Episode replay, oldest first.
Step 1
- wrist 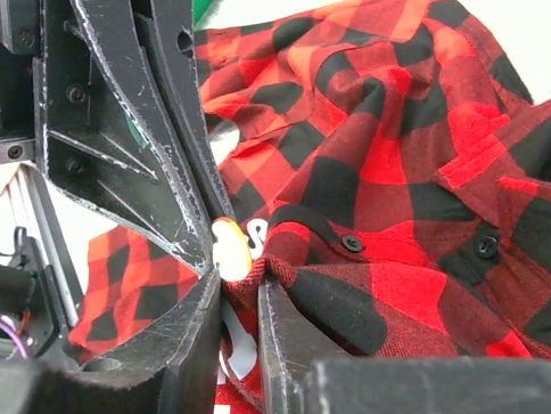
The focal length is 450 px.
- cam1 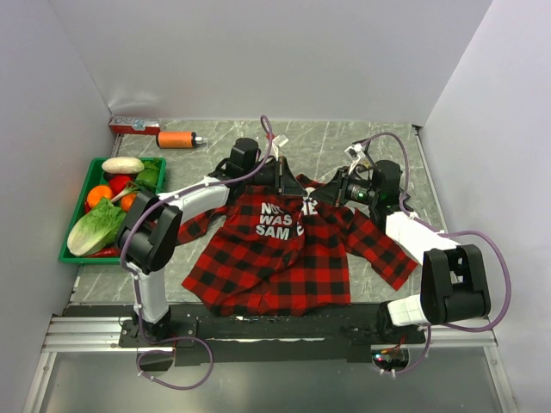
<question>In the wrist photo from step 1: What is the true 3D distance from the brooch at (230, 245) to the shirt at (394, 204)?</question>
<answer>about 165 millimetres</answer>
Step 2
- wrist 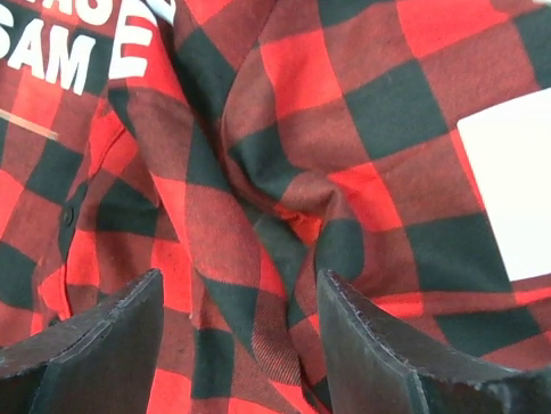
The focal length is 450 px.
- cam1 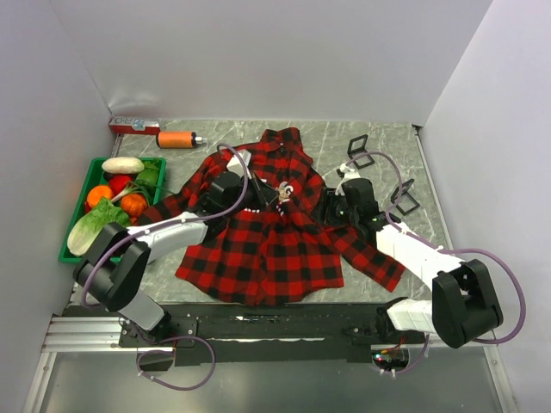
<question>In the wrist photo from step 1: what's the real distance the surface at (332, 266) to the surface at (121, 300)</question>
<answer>about 324 millimetres</answer>
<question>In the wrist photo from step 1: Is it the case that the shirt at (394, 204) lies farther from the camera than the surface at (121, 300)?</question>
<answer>no</answer>
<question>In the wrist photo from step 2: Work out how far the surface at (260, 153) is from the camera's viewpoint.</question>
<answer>about 210 millimetres</answer>
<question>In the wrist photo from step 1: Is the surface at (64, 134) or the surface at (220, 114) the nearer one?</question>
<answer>the surface at (64, 134)</answer>
